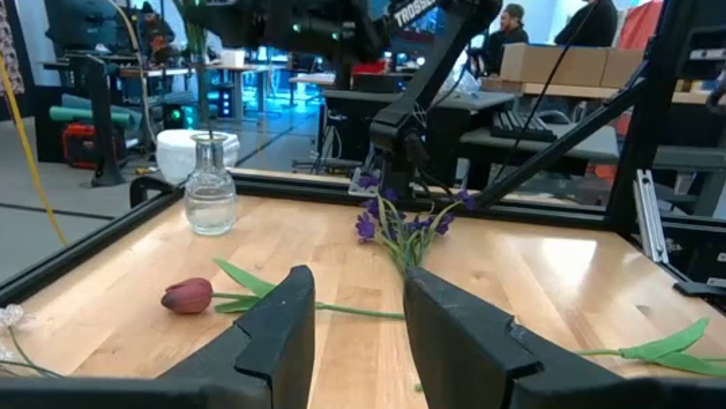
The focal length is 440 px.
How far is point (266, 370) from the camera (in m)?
0.060
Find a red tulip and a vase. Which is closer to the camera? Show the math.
Red tulip: pixel (186, 300), depth ≈ 40.9 cm
Vase: pixel (211, 188), depth ≈ 58.9 cm
Depths: 40.9 < 58.9
Closer: red tulip
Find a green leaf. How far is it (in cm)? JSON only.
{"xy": [250, 281], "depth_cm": 47.4}
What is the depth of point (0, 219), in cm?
306.5
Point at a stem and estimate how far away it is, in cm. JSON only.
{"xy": [354, 311], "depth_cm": 43.2}
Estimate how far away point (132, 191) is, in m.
0.737
